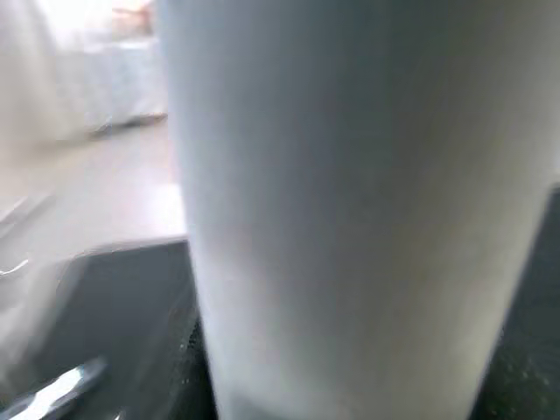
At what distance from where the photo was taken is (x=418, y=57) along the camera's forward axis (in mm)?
31

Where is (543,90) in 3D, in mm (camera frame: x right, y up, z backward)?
(27, 12, -37)

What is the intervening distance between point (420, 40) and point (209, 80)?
0.020m

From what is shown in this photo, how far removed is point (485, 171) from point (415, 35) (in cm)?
1.8

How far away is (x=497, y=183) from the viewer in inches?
1.59

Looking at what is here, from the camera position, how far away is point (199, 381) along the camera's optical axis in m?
0.067

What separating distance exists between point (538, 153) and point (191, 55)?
3.9 cm

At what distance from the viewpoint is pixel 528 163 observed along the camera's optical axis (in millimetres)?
40

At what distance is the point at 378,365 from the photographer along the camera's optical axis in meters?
0.055

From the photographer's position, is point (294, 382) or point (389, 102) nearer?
point (389, 102)

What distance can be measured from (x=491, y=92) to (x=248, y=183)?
27 mm

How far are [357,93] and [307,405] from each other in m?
0.054

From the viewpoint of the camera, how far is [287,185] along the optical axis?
4.0 centimetres

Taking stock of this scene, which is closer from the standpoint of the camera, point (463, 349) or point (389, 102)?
point (389, 102)

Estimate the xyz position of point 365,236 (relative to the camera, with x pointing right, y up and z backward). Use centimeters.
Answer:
(1.0, -0.3, -4.2)

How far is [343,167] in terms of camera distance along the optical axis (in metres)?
0.038

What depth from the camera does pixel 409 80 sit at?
0.032 m

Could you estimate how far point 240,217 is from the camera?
1.77 inches

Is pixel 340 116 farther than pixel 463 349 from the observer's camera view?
No

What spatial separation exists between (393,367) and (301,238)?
0.029 metres

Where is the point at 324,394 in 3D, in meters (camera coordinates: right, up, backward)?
(0.007, -0.031, -0.059)
